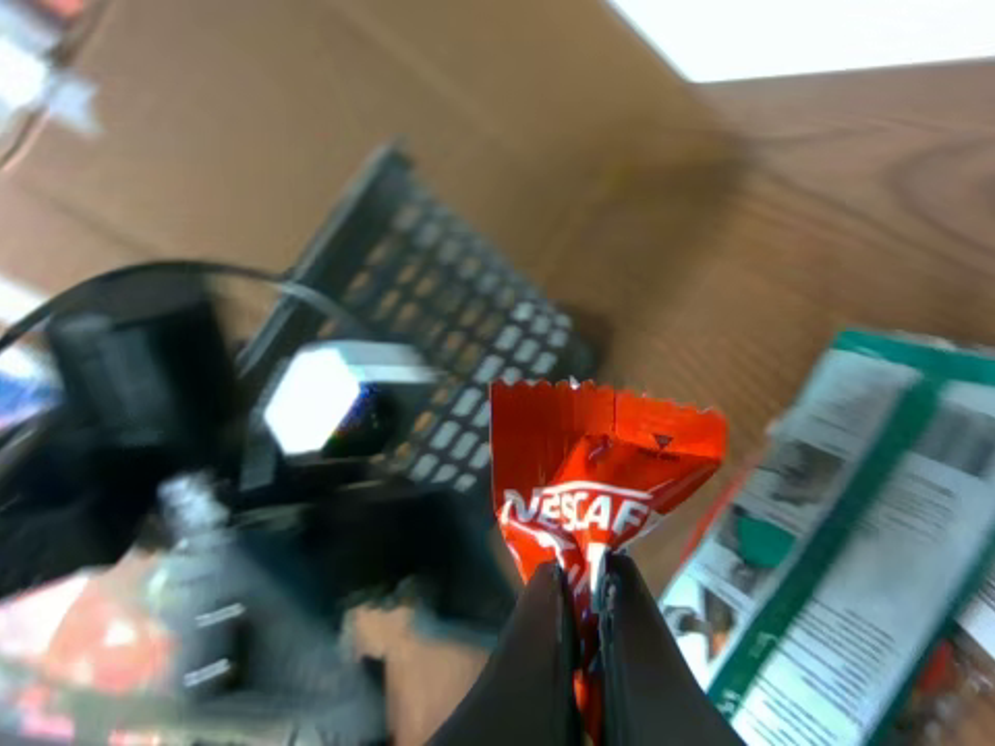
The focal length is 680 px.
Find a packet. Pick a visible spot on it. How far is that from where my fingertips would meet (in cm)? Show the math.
Where the fingertips would meet: at (572, 616), depth ~ 9.5 cm
Packet: at (817, 591), depth ~ 31.2 cm
Ahead = object depth - fingertip depth = 31.2 - 9.5 = 21.7 cm
Right of the fingertips ~ 11.4 cm
Down from the fingertips ~ 6.9 cm
Distance = sqrt(ahead**2 + right**2 + down**2) = sqrt(21.7**2 + 11.4**2 + 6.9**2) = 25.5 cm
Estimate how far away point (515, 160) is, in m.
0.913
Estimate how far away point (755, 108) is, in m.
0.719
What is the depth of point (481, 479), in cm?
64.9
